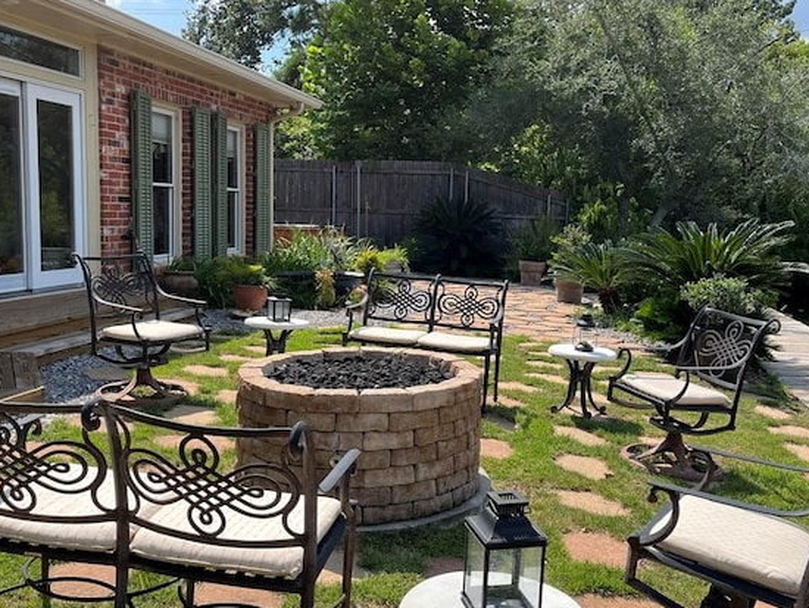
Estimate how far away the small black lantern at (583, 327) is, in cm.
505.9
